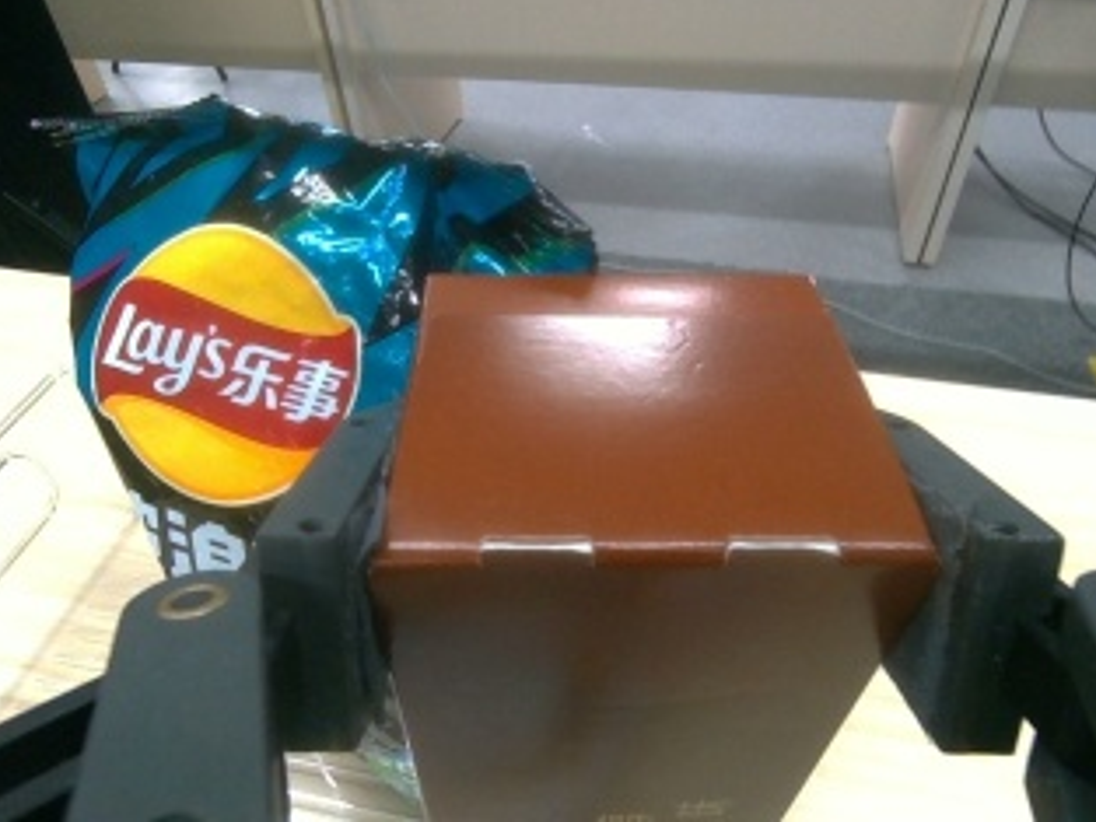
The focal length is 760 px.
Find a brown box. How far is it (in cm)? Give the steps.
Position in the image: (656, 564)
Edge pixels: (386, 547), (929, 547)
Apparent size = 929 - 386 = 543 px
Real size ≈ 5.3 cm
Distance from the camera = focal length * real size / apparent size = 760 * 5.3 / 543 = 7.4 cm
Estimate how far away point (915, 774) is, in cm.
23.9
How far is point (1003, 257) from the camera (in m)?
1.546
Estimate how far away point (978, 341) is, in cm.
136.9
